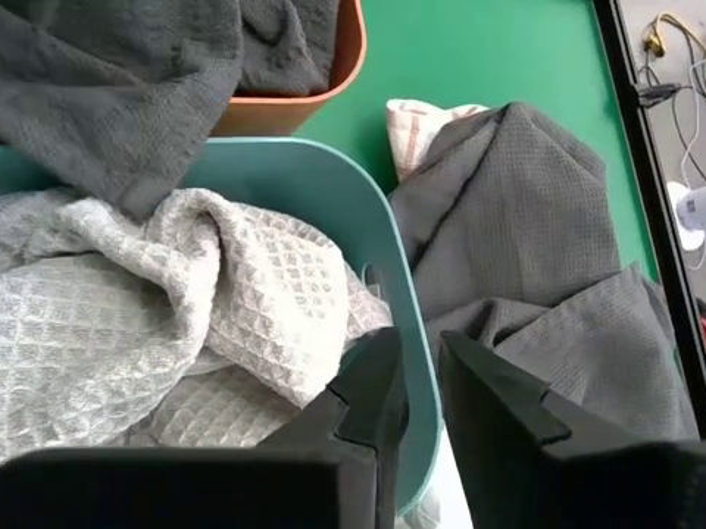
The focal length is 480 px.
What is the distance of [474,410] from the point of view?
0.259ft

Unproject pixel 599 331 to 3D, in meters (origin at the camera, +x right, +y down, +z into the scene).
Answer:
(0.181, 0.049, 0.338)

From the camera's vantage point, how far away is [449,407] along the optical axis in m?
0.095

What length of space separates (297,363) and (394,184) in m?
0.241

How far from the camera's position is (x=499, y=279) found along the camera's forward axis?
0.345 m

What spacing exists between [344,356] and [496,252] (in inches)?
6.74

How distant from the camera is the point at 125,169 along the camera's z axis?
0.190m

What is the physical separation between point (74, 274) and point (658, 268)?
0.552m

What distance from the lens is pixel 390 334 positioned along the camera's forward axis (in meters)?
0.101

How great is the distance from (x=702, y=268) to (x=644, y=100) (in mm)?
1864

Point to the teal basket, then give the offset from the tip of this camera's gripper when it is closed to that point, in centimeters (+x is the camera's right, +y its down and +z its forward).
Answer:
(418, 385), offset (1.6, 4.1, 12.7)

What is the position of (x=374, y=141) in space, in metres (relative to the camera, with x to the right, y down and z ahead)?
(0.018, -0.102, 0.397)

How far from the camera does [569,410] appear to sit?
0.215 feet

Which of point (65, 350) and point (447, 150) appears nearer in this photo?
point (65, 350)

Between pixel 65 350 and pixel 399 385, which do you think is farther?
pixel 65 350

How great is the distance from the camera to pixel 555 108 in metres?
0.498

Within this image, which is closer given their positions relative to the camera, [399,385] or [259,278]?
[399,385]

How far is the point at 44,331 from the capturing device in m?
0.149
